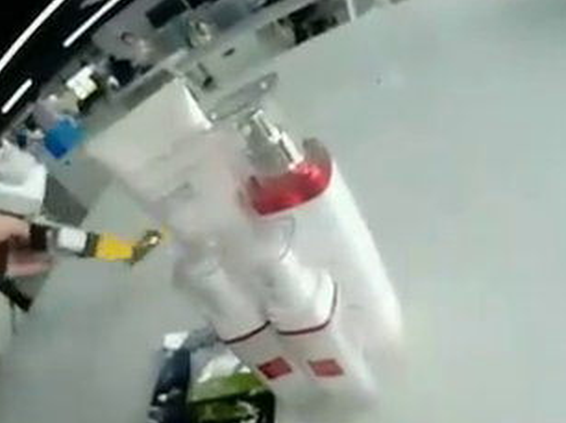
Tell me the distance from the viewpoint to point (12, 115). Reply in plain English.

The range from the camera to point (12, 115) is 3.81 m.

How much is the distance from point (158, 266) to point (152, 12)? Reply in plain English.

distance from point (158, 266) to point (152, 12) is roughly 4.56 m

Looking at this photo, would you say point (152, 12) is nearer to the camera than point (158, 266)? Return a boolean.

False

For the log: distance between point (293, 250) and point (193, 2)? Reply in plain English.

A string stretched from point (293, 250) to point (193, 2) would measure 4.79 m.

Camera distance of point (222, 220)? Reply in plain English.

The camera sees point (222, 220) at a depth of 0.19 m.

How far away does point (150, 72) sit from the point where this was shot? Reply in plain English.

Point (150, 72) is at a depth of 1.89 m.

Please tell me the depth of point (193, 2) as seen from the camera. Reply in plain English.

The picture puts point (193, 2) at a depth of 4.12 m.

